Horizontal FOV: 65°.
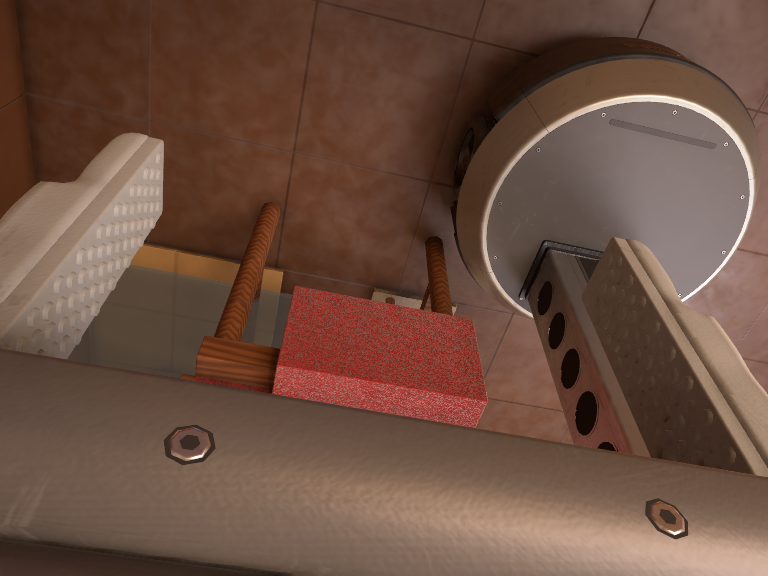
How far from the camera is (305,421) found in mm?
64

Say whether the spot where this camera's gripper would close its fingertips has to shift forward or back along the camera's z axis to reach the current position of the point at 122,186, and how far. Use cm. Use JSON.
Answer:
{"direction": "back", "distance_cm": 3.3}

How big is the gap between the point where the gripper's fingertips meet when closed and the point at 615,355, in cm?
6.2

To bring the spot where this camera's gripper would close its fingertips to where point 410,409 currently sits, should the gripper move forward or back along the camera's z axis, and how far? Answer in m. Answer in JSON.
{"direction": "forward", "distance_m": 0.768}

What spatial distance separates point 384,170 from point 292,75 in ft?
0.883

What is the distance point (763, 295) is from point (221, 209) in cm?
131.6

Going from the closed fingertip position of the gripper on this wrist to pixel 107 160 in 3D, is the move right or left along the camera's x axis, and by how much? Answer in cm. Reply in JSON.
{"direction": "left", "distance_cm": 5.8}

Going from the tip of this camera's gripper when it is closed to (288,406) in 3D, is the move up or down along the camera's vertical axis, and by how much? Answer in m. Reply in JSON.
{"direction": "down", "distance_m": 0.029}

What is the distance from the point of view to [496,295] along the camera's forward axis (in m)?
1.206

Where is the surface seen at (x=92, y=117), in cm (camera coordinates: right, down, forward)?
(-59.6, -34.9, 123.4)

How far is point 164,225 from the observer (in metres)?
1.379

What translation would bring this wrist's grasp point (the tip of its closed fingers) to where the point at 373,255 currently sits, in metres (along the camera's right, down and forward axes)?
(-0.026, -0.060, 1.269)

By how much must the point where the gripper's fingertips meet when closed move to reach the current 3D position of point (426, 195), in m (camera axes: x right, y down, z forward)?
(0.092, -0.188, 1.178)

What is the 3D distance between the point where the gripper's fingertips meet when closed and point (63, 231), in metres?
0.075

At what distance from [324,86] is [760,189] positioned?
96.5 centimetres

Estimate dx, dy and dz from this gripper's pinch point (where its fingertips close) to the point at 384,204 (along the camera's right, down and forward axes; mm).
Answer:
(0, -170, 1192)

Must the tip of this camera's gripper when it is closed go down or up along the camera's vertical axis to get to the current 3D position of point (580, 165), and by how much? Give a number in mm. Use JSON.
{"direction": "up", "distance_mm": 190}

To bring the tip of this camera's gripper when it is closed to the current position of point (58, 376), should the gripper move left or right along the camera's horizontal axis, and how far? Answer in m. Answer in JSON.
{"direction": "left", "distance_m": 0.034}

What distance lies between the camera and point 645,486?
0.222ft

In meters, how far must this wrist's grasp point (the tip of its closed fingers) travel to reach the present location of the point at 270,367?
0.797
